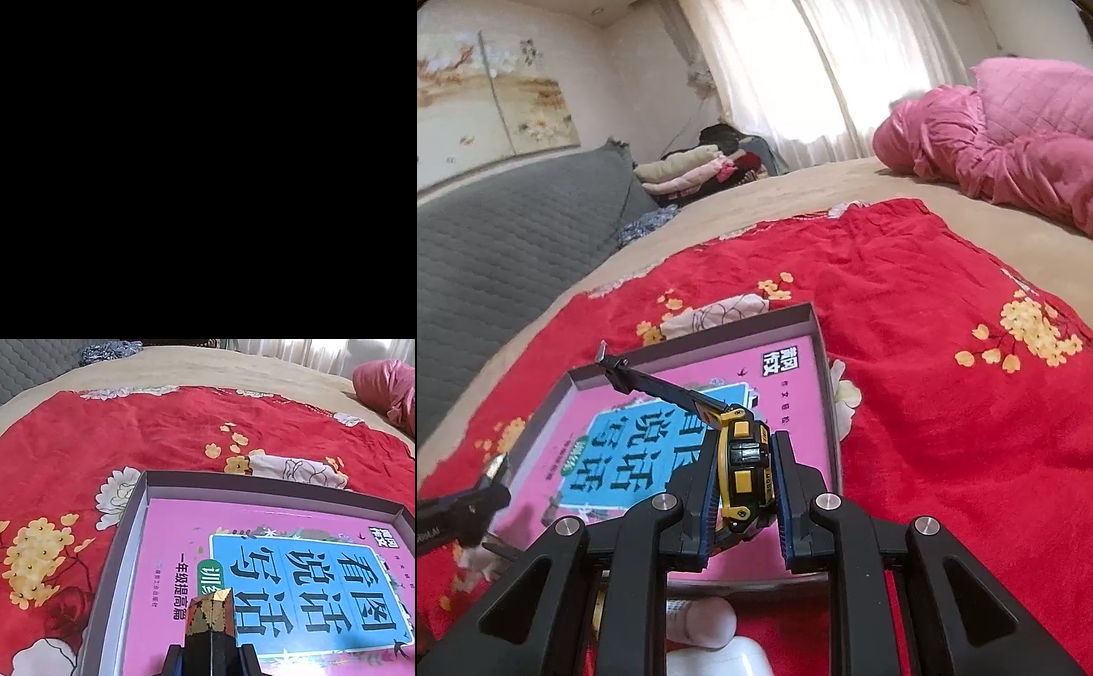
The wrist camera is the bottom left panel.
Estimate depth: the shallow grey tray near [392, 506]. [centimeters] 29.0 cm
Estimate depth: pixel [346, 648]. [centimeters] 16.5 cm
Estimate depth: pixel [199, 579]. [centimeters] 20.4 cm
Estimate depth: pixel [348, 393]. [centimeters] 106.5 cm
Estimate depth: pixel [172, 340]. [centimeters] 155.6 cm
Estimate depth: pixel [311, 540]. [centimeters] 25.3 cm
